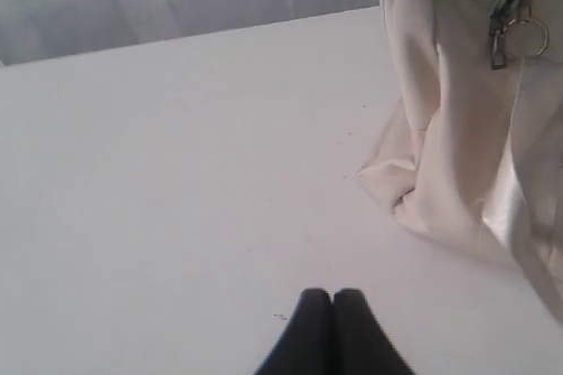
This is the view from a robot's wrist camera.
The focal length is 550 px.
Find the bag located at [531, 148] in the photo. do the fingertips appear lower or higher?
lower
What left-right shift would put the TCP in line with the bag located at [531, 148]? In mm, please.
right by 108 millimeters
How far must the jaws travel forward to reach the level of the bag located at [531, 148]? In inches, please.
about 7 inches
